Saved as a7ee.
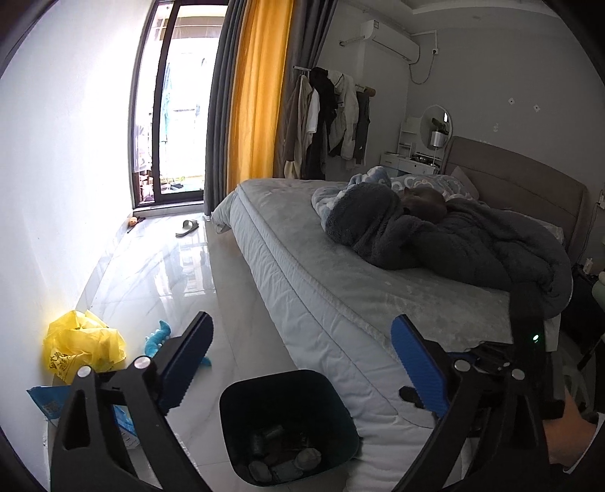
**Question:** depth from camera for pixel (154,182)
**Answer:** approximately 1.82 m

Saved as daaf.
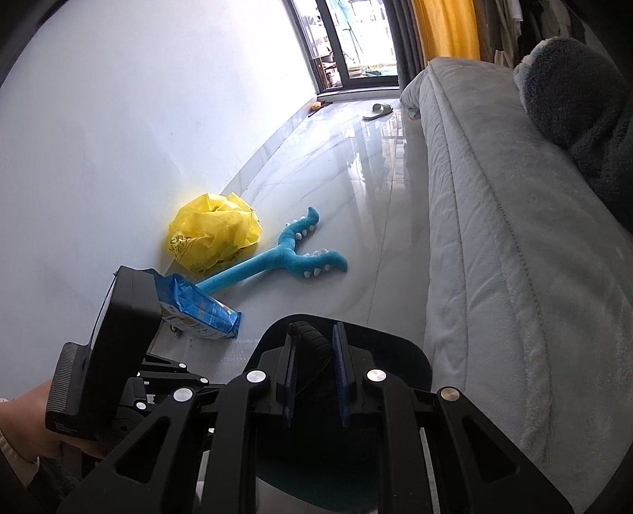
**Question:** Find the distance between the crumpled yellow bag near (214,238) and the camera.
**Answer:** approximately 0.75 m

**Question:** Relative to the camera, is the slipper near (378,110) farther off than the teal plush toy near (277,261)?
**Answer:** yes

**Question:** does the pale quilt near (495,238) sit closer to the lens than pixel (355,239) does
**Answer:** yes

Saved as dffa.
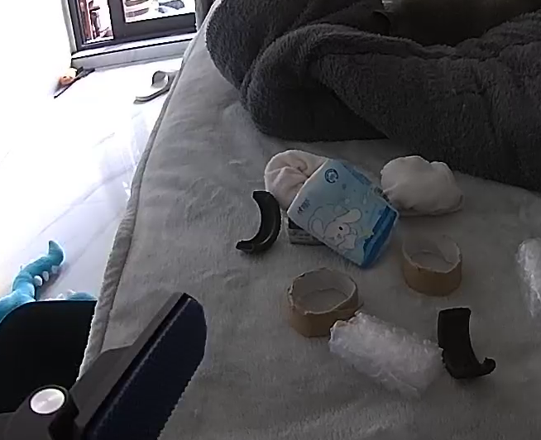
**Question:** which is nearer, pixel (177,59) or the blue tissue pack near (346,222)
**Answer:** the blue tissue pack near (346,222)

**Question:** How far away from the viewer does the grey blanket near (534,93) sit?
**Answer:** approximately 0.44 m

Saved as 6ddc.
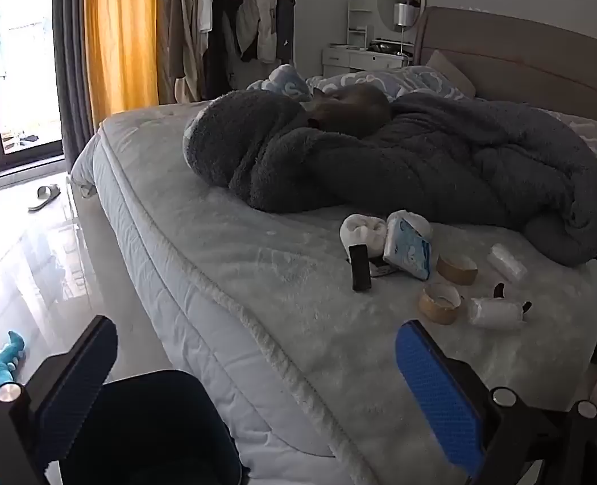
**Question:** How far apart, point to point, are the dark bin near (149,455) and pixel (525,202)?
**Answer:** approximately 0.79 m

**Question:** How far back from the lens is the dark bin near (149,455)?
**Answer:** approximately 0.51 m

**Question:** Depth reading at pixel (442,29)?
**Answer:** approximately 1.85 m

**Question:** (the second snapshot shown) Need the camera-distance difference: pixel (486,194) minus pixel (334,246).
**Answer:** approximately -0.58 m

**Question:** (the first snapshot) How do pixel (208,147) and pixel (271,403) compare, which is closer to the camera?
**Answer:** pixel (271,403)

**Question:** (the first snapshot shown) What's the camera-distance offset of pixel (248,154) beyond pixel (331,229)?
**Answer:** approximately 1.20 m

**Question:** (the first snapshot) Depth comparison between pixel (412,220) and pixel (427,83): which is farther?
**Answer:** pixel (427,83)

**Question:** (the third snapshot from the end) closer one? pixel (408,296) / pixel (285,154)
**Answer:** pixel (408,296)

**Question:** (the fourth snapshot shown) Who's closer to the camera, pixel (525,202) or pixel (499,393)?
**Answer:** pixel (499,393)

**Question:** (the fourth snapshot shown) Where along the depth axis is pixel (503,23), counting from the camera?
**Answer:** approximately 1.57 m

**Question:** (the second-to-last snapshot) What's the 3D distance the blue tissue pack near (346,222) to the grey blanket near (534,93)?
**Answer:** approximately 0.24 m

